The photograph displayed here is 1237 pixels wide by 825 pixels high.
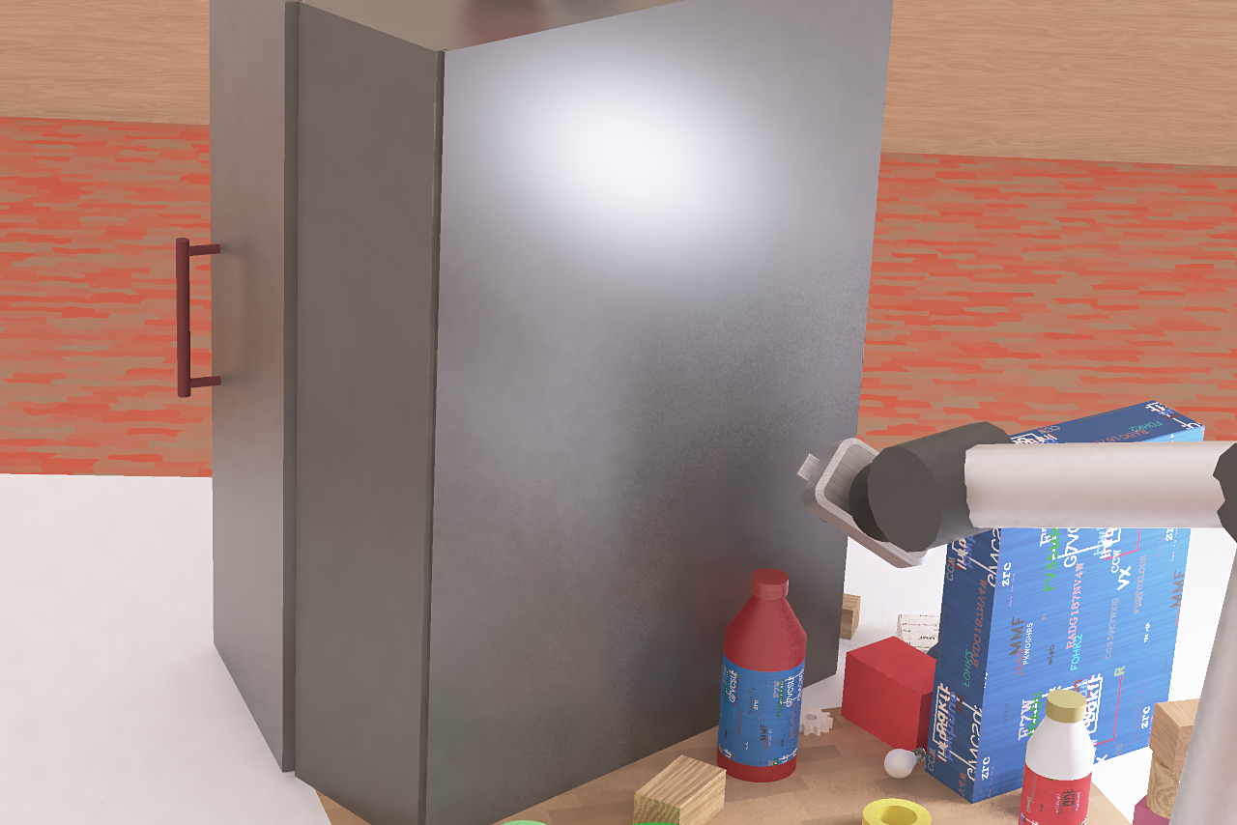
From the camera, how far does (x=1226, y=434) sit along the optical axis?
15.630ft

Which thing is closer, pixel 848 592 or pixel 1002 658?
pixel 1002 658

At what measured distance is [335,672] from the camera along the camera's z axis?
2345 mm

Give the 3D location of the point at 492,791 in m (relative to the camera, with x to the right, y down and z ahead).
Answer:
(-0.098, 0.295, 2.357)

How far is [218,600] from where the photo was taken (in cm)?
257.9

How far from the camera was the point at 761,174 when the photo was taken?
7.693 ft

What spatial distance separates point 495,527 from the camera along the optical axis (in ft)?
7.424

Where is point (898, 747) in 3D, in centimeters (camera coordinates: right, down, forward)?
(23.1, 27.6, 250.4)

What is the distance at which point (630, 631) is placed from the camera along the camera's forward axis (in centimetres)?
241.2

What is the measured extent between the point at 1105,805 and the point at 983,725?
0.127 meters

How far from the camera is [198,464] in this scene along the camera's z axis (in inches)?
176.38

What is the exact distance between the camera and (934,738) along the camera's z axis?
2456 mm

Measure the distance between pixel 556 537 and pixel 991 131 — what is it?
3.801m

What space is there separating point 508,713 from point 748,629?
20.8 centimetres

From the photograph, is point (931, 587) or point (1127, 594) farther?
point (931, 587)

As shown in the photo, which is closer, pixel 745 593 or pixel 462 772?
pixel 462 772

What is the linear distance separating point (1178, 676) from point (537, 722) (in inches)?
24.41

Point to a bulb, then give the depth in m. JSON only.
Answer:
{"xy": [903, 761], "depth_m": 2.451}
